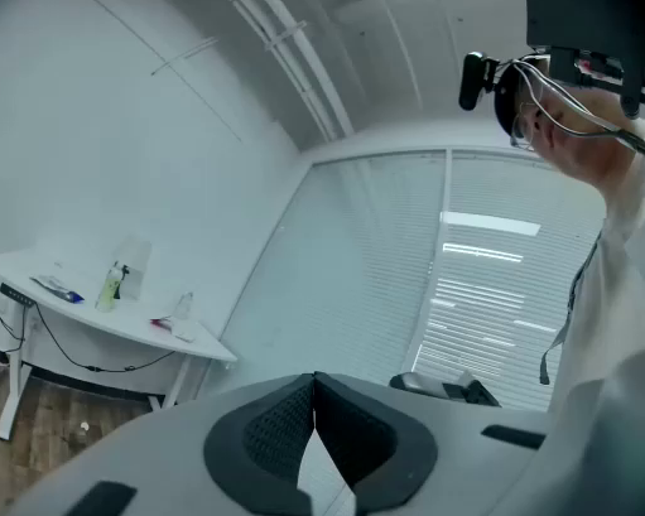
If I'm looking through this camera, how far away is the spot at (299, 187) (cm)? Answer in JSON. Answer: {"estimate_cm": 171.7}
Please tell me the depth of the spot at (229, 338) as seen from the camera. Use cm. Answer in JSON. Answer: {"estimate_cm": 117.5}
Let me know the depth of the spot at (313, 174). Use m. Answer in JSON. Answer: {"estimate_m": 1.726}
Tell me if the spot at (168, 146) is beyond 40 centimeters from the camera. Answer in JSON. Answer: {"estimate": true}
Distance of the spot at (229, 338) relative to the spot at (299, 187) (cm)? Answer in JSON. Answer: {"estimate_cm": 140.6}
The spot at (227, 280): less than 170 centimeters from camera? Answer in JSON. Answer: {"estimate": true}
